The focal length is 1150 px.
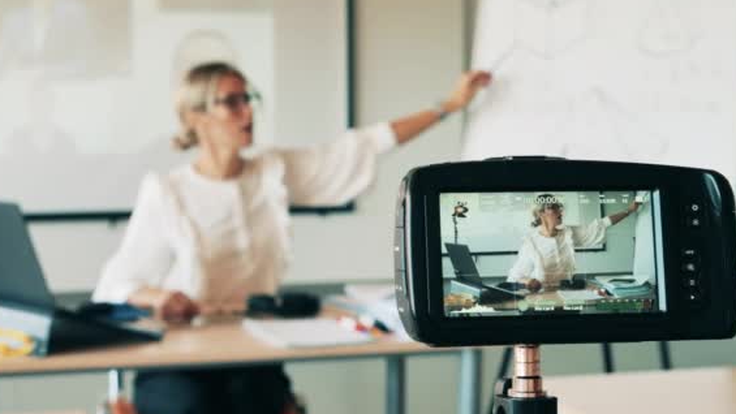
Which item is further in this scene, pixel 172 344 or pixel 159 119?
pixel 159 119

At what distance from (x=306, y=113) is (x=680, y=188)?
8.54 ft

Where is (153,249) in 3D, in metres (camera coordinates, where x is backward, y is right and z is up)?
(-2.72, -0.51, -0.10)

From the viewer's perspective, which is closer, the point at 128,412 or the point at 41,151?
the point at 128,412

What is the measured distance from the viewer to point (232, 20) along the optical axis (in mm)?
3410

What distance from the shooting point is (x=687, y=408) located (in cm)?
163

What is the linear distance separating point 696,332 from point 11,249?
1.50 metres

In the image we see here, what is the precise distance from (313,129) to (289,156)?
1.81 ft

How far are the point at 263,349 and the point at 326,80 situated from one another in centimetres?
145

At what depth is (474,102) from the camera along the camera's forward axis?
9.97ft

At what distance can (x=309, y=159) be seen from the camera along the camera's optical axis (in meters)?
2.95

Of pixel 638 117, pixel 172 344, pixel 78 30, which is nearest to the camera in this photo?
pixel 172 344

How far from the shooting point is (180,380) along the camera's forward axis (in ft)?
8.00

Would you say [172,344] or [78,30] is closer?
[172,344]

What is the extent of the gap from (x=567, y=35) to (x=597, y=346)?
1245mm

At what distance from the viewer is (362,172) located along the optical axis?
3045mm

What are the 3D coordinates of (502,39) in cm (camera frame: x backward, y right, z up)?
(-297, 35, 43)

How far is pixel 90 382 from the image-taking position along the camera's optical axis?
3.48 meters

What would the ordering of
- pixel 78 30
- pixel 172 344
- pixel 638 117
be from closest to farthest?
pixel 172 344
pixel 638 117
pixel 78 30

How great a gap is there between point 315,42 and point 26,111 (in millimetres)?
872

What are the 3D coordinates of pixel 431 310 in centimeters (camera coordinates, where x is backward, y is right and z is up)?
(-85, 5, -8)

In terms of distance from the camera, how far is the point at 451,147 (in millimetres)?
3609

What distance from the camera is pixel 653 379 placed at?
1.82 metres
